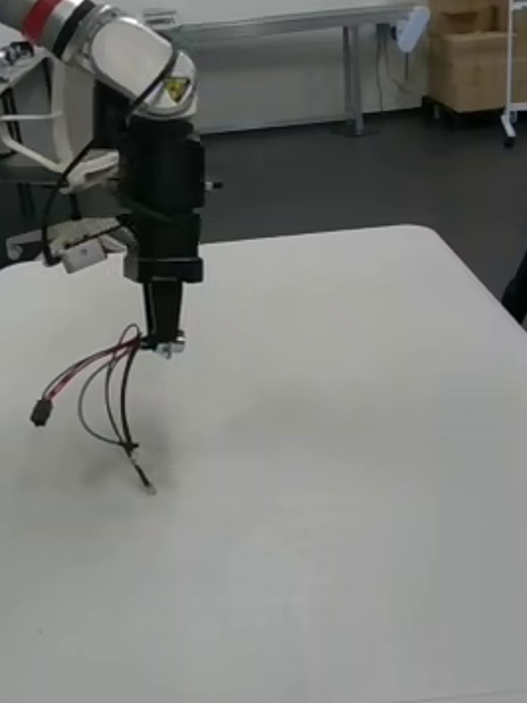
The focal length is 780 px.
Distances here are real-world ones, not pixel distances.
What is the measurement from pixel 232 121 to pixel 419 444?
4572 millimetres

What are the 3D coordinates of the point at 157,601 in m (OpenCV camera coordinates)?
(-0.079, 0.184, 0.603)

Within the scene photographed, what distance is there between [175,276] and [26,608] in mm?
306

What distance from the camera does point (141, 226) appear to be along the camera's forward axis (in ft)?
2.34

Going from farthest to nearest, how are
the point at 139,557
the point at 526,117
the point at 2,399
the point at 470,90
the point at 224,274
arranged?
the point at 526,117
the point at 470,90
the point at 224,274
the point at 2,399
the point at 139,557

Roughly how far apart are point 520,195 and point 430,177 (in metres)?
0.52

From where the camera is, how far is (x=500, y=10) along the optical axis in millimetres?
4674

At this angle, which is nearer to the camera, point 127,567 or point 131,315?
point 127,567

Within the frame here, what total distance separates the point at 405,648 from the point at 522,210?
3282 millimetres

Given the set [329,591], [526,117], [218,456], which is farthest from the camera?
[526,117]

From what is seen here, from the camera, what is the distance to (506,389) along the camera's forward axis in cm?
82.8

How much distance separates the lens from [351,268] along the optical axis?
3.781 ft

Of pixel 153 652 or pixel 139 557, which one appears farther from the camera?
pixel 139 557

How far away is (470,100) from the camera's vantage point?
4737 mm

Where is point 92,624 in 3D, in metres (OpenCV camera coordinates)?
(-0.125, 0.196, 0.586)

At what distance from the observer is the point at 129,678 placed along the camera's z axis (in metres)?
0.54

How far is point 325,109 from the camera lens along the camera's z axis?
5.06 m

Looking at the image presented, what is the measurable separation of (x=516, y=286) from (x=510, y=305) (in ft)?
0.13

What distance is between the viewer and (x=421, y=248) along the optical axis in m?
1.20

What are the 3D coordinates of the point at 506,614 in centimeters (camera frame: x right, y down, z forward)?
(16.6, 17.9, 57.0)

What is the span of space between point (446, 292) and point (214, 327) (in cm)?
31.2

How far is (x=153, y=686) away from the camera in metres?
0.54

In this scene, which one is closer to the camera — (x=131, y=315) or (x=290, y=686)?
(x=290, y=686)
